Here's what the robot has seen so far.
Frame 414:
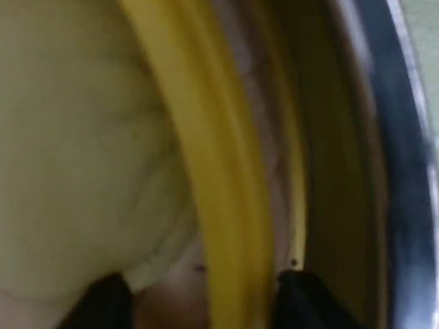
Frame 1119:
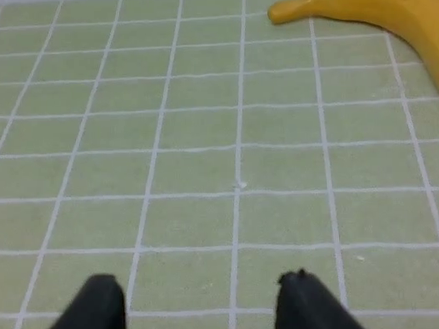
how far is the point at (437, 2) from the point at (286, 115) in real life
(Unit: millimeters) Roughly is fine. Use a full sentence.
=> Measured point to point, the point at (286, 115) and the point at (437, 2) are 117 mm apart.
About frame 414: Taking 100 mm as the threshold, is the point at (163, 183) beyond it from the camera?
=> yes
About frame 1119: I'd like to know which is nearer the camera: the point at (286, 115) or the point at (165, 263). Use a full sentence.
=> Comparing the point at (286, 115) and the point at (165, 263), the smaller distance from the camera belongs to the point at (165, 263).
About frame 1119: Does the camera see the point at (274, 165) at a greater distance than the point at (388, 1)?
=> no
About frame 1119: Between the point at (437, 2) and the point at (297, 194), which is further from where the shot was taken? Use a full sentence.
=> Of the point at (297, 194) and the point at (437, 2), the more distant from the viewpoint is the point at (437, 2).
